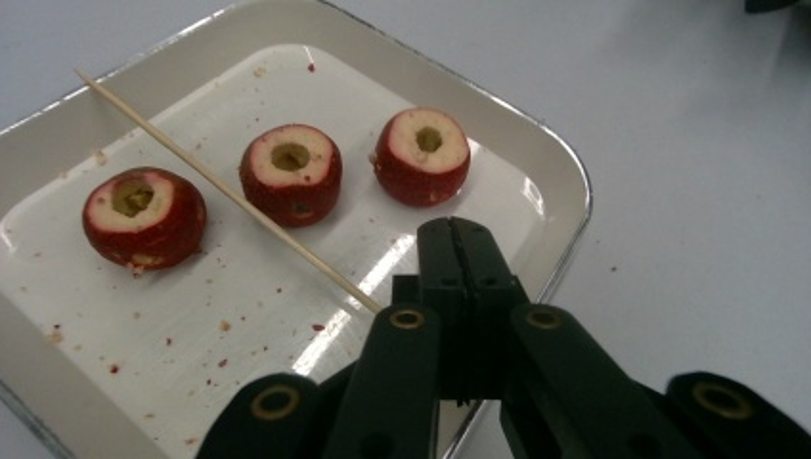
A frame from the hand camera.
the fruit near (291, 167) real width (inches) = 1.1
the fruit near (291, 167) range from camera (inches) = 4.9
